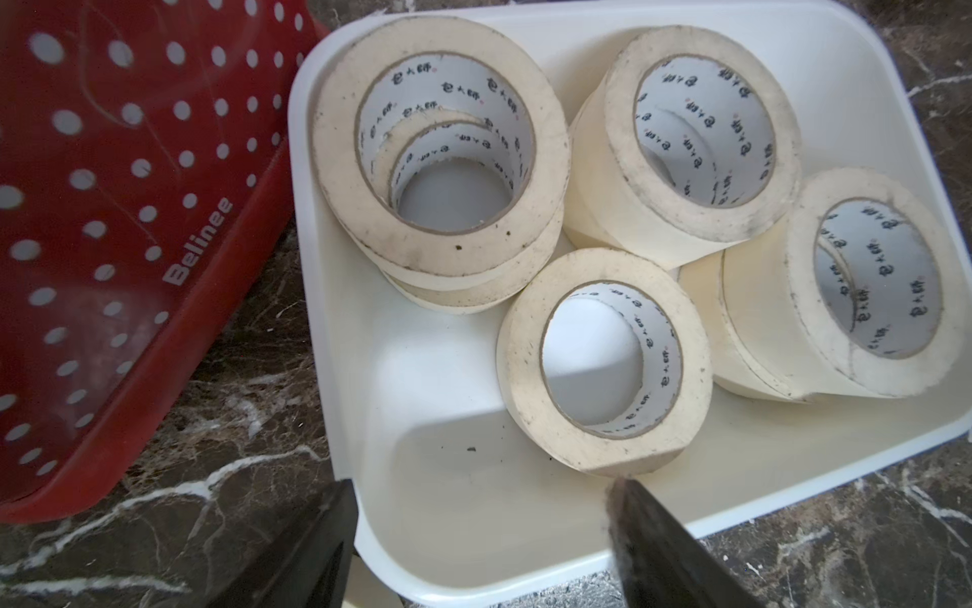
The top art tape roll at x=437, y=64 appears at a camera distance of 6.4 inches.
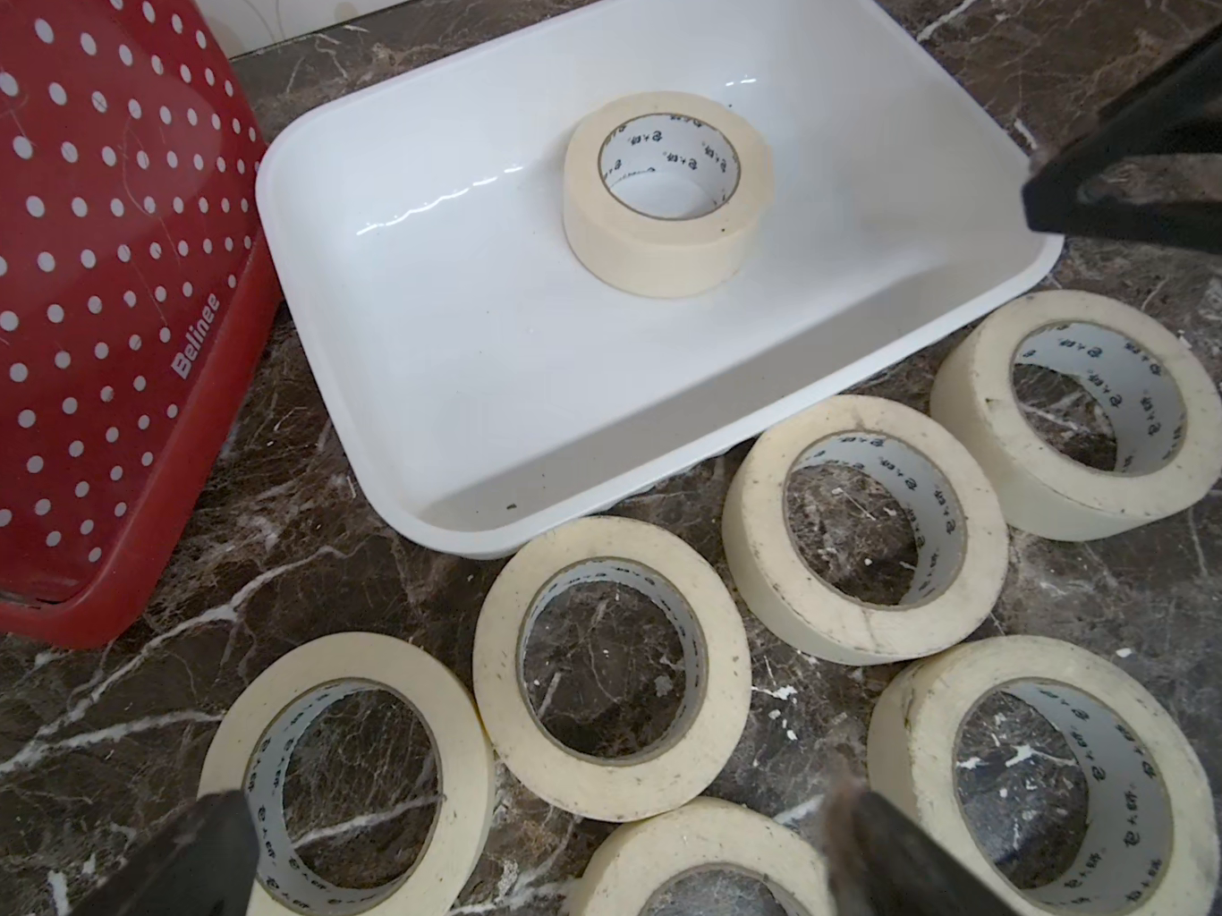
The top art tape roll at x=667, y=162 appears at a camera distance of 14.9 inches.
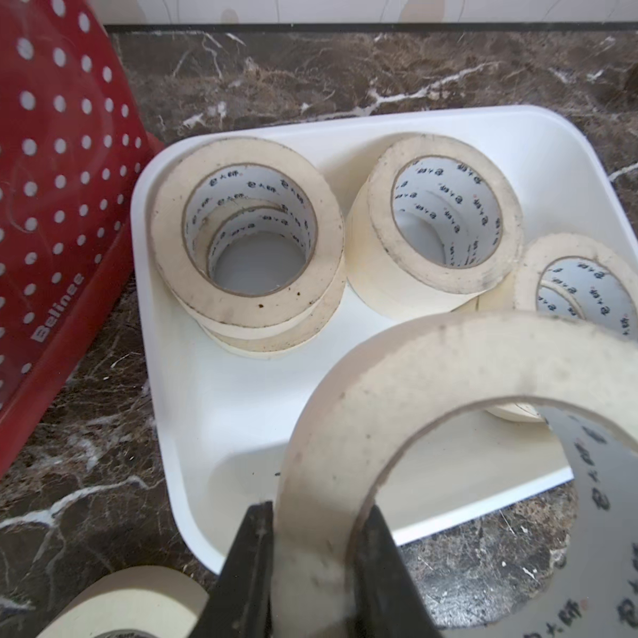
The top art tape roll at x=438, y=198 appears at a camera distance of 11.4 inches.
